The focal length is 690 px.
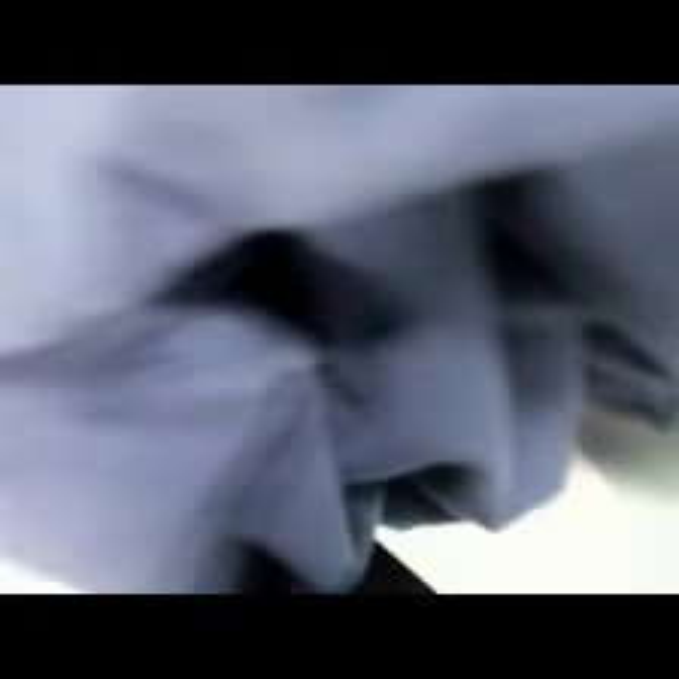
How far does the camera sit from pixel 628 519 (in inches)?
5.82

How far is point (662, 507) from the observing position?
142 mm

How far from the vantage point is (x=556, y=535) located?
160mm

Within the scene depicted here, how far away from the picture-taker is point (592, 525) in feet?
0.504

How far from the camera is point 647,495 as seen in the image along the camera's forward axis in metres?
0.144

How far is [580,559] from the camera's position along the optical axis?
0.158 m
